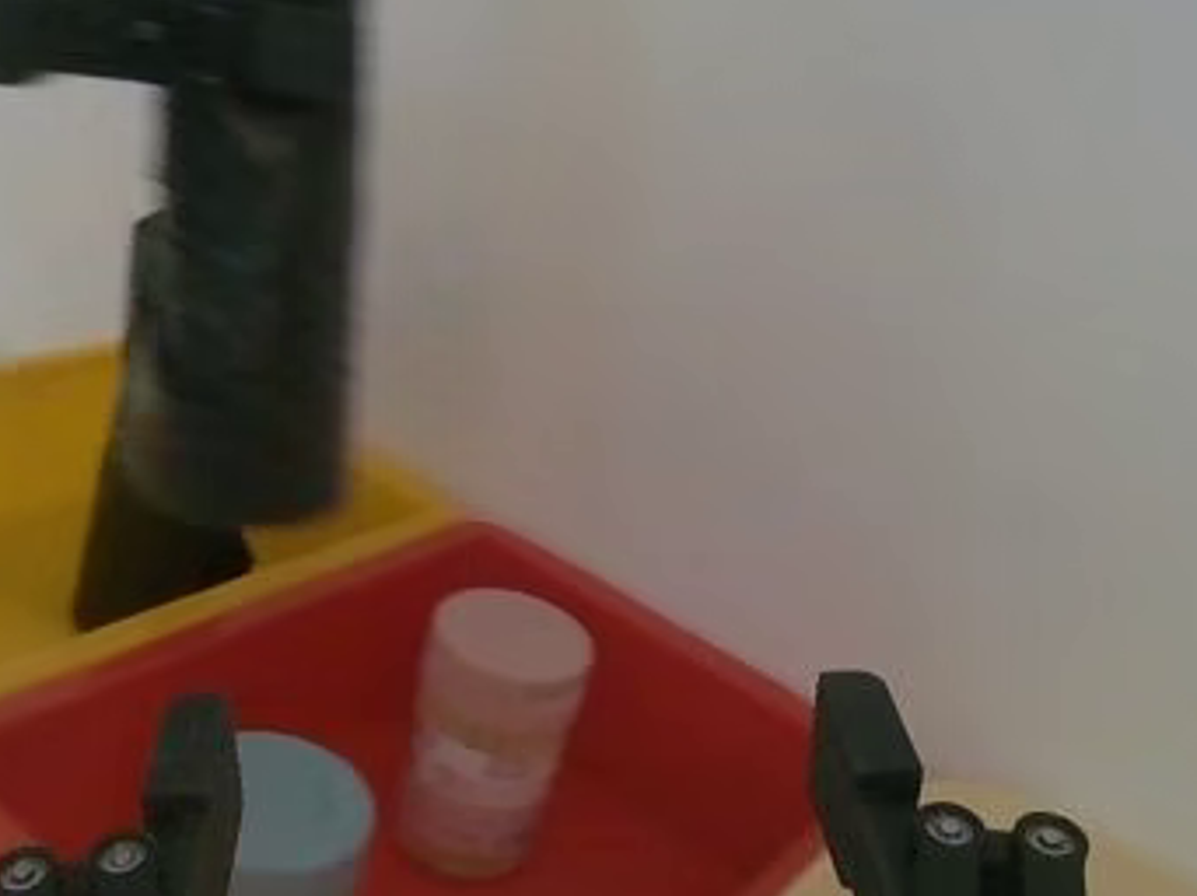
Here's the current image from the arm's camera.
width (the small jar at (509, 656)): 4.5 cm
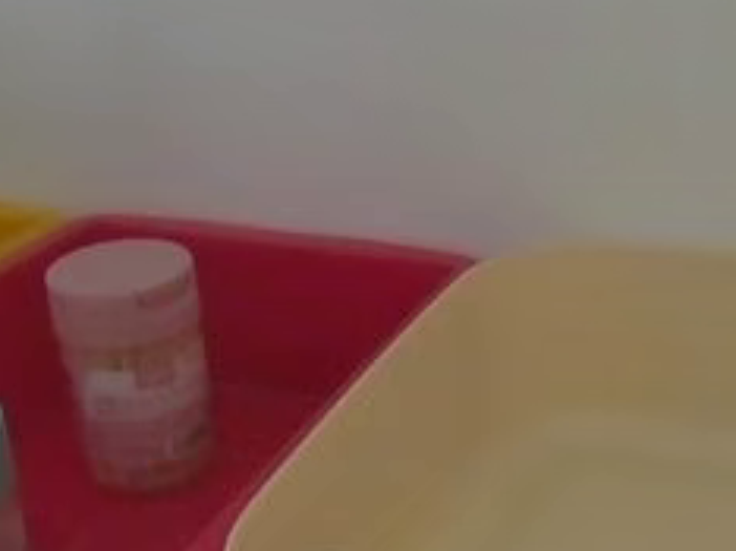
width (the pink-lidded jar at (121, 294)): 4.5 cm
